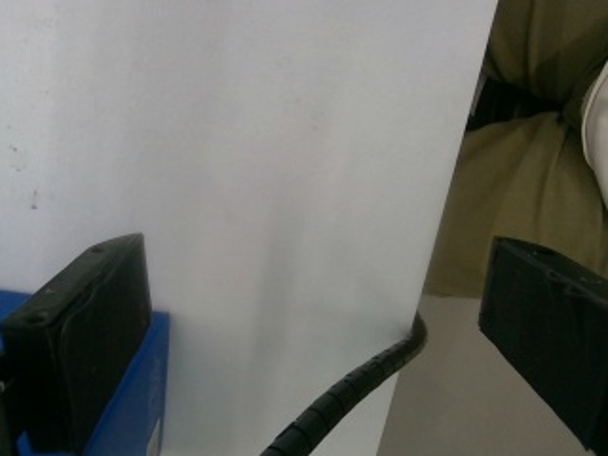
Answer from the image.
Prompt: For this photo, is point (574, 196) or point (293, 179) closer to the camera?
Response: point (293, 179)

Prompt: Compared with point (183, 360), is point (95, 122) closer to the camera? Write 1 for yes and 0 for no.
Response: 1

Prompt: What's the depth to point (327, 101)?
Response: 21.5 cm

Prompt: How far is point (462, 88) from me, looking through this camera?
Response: 21.8 cm

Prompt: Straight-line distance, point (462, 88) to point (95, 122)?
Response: 19.2 cm

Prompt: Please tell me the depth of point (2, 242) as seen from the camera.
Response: 21.9 cm

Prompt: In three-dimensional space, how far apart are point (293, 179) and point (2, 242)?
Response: 16.7 cm

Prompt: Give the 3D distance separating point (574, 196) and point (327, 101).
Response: 22.5 cm

